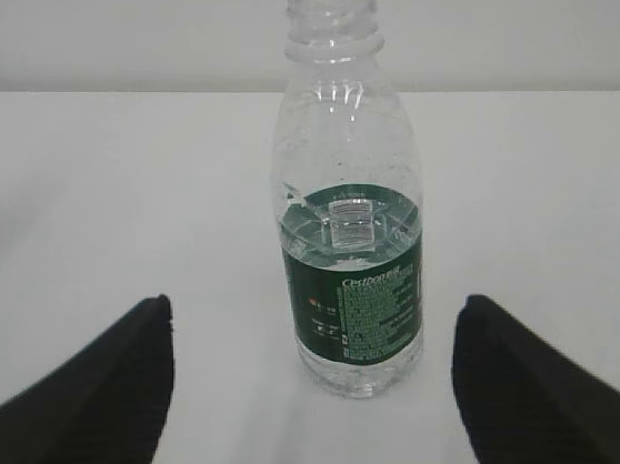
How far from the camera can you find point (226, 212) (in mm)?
375

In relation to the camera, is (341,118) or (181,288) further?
(181,288)

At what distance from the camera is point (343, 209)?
19.8 centimetres

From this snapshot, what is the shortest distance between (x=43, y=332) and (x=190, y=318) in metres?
0.081

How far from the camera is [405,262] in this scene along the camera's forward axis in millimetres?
213

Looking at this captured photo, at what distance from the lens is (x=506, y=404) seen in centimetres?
9.5

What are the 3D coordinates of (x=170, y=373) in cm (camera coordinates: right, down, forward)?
(-3.0, 3.0, 11.9)

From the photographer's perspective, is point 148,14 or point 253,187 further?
point 148,14

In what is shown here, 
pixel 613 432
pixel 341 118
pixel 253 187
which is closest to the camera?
pixel 613 432

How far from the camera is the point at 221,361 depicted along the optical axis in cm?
28.1

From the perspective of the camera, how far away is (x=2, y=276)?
0.347 m

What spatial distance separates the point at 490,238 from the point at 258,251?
0.466 ft

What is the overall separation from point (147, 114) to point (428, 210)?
283mm

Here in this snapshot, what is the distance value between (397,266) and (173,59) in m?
0.389

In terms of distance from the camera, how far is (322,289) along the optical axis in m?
0.214

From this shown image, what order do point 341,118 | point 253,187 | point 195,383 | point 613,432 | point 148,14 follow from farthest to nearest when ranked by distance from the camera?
point 148,14
point 253,187
point 195,383
point 341,118
point 613,432

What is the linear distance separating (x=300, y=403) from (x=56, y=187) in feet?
0.897

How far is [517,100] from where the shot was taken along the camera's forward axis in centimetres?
45.3

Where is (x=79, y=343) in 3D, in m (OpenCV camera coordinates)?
(-0.123, 0.060, 0.299)

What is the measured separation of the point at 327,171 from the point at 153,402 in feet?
0.351

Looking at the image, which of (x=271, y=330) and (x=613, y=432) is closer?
(x=613, y=432)

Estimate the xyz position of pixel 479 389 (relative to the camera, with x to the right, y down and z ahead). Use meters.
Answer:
(0.032, 0.030, 0.106)

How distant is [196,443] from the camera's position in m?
0.249
